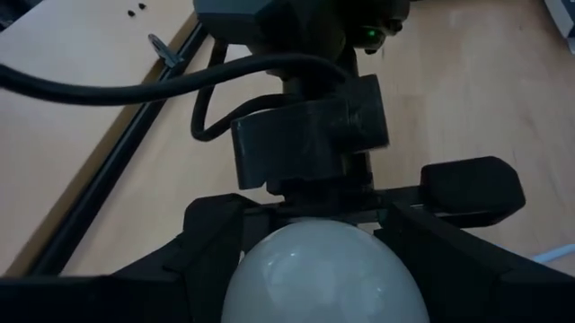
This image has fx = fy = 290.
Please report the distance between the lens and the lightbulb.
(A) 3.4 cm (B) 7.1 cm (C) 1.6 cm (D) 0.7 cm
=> B
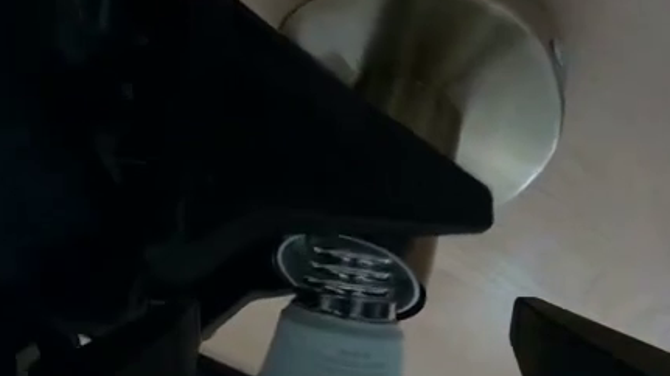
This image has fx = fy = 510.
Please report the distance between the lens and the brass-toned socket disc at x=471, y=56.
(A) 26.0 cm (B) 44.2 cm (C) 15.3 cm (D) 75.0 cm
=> C
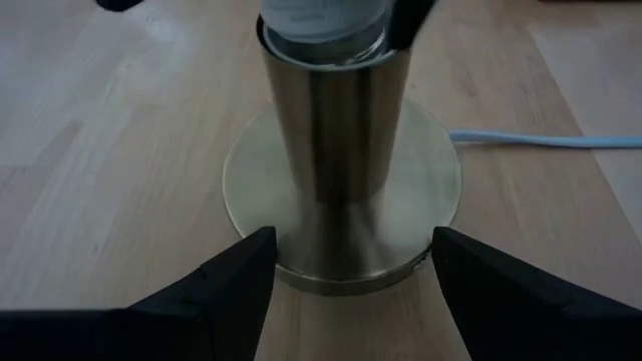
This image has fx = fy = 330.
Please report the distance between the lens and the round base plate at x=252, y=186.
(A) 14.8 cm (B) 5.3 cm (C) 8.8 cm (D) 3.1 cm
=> A
